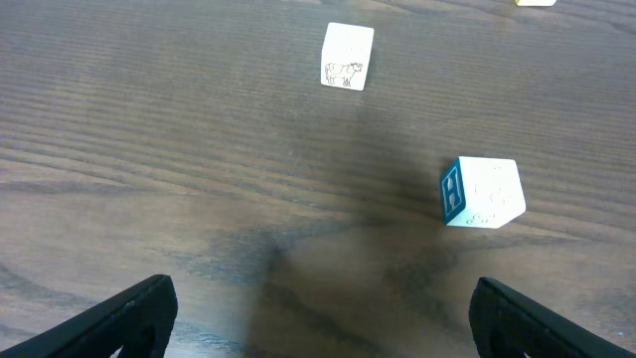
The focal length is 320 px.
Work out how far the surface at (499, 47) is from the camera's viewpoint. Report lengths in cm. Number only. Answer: 25.2
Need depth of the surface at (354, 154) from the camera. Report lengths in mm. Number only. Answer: 206
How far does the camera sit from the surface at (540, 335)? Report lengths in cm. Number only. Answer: 6.6
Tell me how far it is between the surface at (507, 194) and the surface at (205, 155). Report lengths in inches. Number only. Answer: 6.9
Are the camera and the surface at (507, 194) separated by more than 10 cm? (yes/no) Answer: yes
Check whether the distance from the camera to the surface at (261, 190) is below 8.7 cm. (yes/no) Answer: no
